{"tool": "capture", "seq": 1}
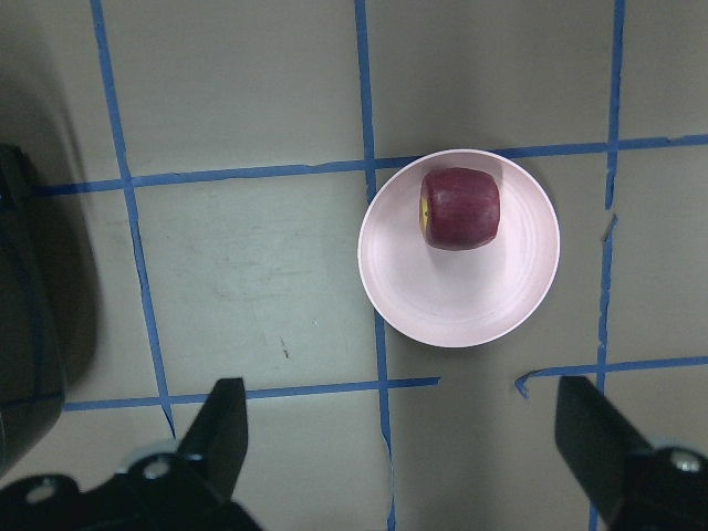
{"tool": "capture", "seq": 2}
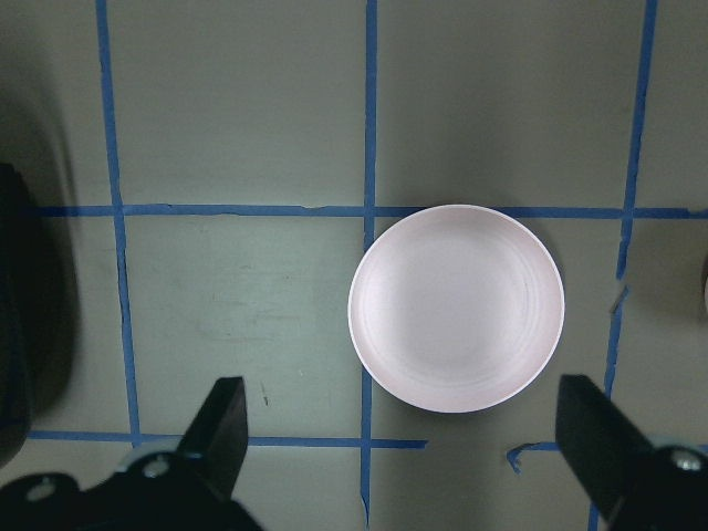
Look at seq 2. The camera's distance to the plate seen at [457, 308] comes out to 497 millimeters.
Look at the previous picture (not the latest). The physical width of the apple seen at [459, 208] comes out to 72 millimeters.
